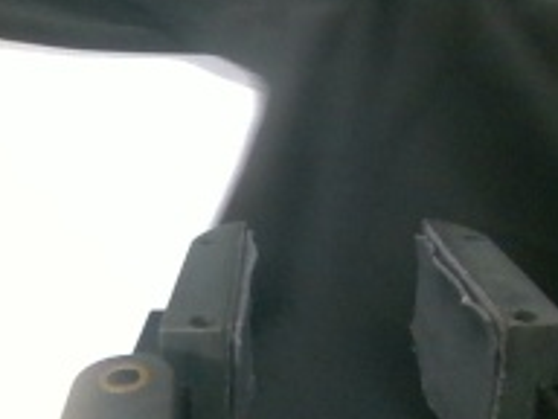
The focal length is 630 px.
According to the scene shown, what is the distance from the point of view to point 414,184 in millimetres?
144

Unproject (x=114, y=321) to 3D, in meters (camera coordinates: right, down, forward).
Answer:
(-0.039, 0.026, 0.148)

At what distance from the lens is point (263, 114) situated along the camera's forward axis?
6.56 inches

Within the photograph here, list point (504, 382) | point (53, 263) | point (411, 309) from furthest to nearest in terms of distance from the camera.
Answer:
point (53, 263)
point (411, 309)
point (504, 382)

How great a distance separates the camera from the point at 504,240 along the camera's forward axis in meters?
0.129

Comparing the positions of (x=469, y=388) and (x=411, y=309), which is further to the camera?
(x=411, y=309)

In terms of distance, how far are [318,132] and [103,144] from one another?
6.1cm

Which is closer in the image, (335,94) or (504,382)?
(504,382)

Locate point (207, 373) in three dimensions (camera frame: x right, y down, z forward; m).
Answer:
(-0.008, 0.019, 0.071)

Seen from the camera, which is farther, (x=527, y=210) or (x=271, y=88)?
(x=271, y=88)

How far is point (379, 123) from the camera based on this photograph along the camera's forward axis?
15.9 cm

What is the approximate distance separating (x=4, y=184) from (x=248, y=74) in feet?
0.246

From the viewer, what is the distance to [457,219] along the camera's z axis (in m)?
0.133

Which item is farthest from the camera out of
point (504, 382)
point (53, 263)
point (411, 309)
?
point (53, 263)

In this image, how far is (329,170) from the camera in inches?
6.03

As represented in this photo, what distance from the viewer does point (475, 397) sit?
0.076 m

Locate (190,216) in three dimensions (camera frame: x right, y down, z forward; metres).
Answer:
(-0.022, 0.002, 0.158)

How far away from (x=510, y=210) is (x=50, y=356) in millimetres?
108

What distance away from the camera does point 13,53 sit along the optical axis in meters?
0.206

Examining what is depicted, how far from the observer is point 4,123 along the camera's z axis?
0.190m

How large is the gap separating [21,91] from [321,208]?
107 mm

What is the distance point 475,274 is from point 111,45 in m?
0.149

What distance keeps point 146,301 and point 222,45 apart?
0.079 m
